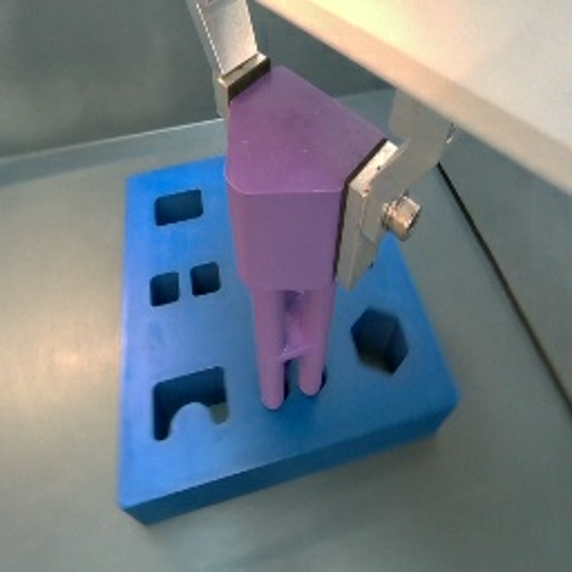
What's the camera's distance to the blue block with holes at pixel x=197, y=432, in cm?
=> 22.9 cm.
